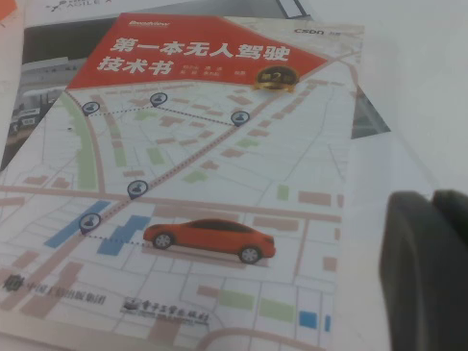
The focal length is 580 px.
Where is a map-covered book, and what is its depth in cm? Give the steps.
Position in the image: (163, 215)
Opposite edges: (7, 167), (344, 200)
Size in the image = √((344 − 7)² + (200 − 167)²) = 339 px
Physical size ≈ 17.7 cm
Distance from the camera = focal length × physical size / size in the image = 580 × 17.7 / 339 = 30.3 cm
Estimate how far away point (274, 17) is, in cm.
44.4
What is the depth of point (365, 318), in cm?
24.8
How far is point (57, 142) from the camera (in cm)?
32.8
